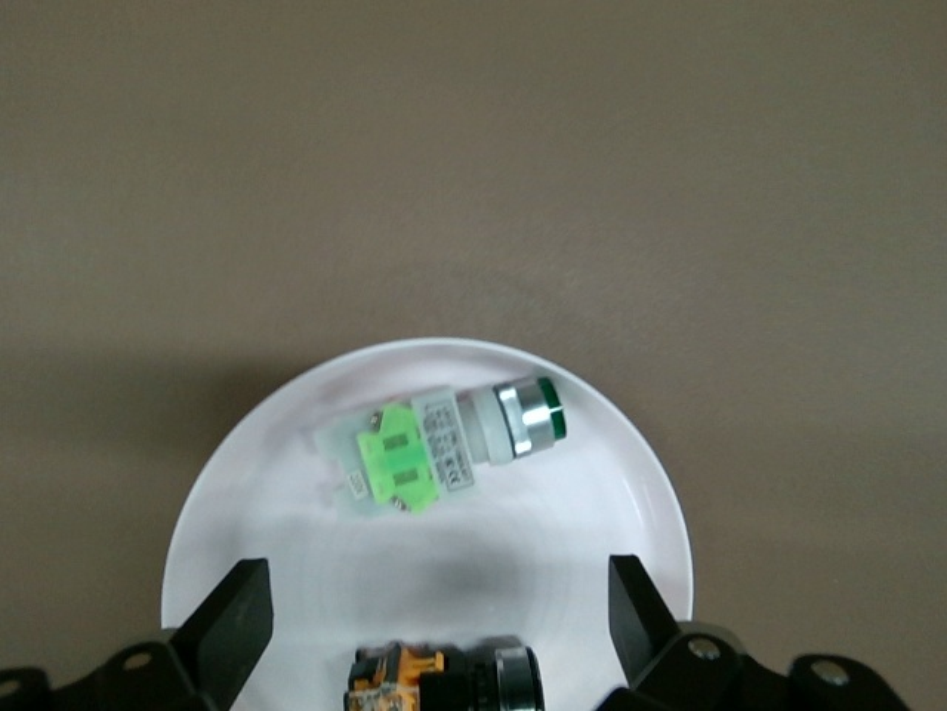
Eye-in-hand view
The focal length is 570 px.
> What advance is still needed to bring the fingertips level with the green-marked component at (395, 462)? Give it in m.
0.023 m more.
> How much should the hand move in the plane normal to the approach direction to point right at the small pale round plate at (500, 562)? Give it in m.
Shift 0.020 m to the right and 0.024 m down.
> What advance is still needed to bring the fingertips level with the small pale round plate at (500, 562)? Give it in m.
0.051 m more.
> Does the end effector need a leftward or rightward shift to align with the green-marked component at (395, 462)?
Hmm, left.
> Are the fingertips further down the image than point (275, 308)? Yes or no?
Yes.
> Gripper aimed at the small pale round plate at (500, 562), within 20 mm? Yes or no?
No.
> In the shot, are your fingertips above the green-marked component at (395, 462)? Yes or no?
No.
